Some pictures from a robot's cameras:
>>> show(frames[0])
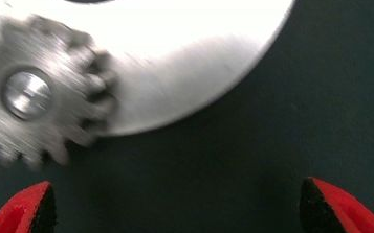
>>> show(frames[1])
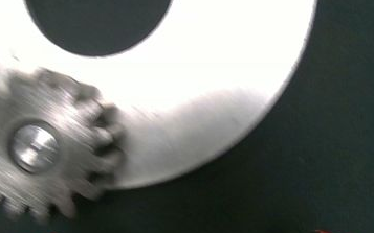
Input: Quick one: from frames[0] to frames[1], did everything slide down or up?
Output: down
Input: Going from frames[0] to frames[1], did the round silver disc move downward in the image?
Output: yes
